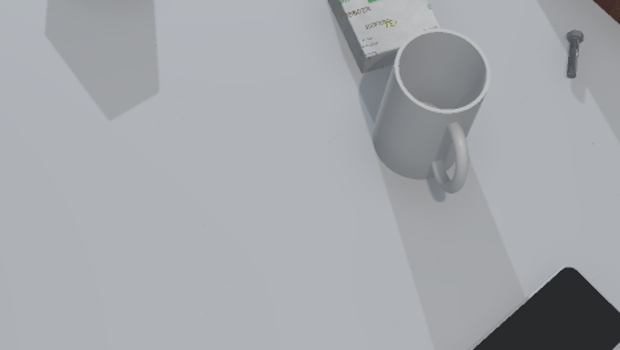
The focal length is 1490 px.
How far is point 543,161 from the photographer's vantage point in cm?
121.3

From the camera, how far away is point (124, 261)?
3.726 feet

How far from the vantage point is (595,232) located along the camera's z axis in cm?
119.0

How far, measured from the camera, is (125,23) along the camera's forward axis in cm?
122.7

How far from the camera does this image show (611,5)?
1.272 m
